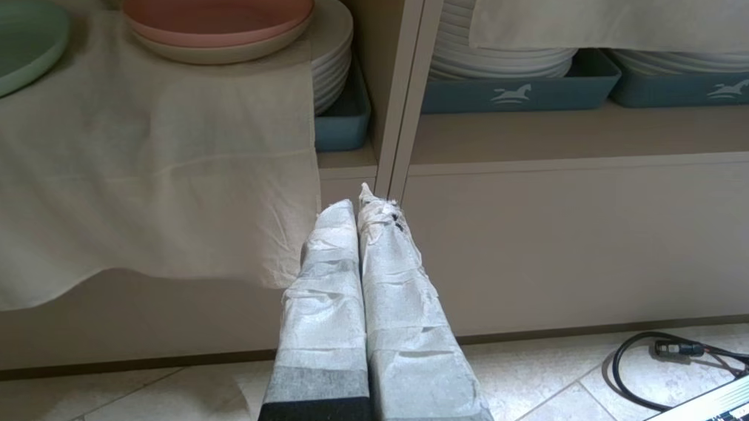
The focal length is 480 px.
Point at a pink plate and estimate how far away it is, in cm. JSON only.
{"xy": [221, 9], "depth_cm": 53.9}
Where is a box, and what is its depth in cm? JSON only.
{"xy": [573, 92], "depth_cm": 52.8}
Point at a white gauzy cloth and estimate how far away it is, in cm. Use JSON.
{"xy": [132, 166], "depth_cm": 44.3}
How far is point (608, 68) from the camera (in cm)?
51.9
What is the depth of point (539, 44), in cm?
47.9
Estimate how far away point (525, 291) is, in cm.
66.5
